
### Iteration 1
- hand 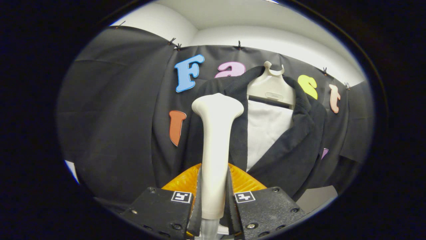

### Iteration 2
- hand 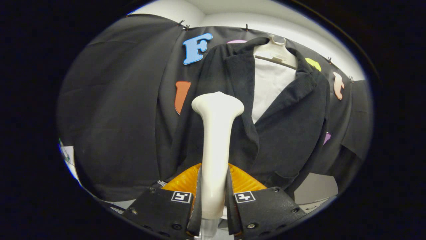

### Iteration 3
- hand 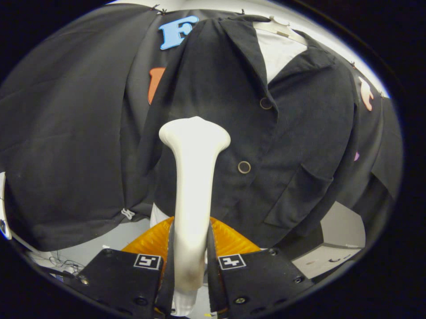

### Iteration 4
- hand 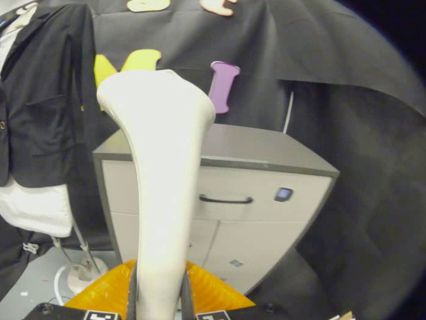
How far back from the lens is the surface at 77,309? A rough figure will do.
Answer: approx. 0.04 metres
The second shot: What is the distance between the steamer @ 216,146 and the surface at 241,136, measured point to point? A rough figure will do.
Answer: approx. 0.13 metres
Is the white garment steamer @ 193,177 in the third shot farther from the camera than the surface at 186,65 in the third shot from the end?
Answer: no
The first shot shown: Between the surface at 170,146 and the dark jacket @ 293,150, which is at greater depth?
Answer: the surface at 170,146
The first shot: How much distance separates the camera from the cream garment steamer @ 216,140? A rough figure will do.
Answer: approx. 0.13 metres
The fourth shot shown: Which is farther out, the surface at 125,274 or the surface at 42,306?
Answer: the surface at 125,274
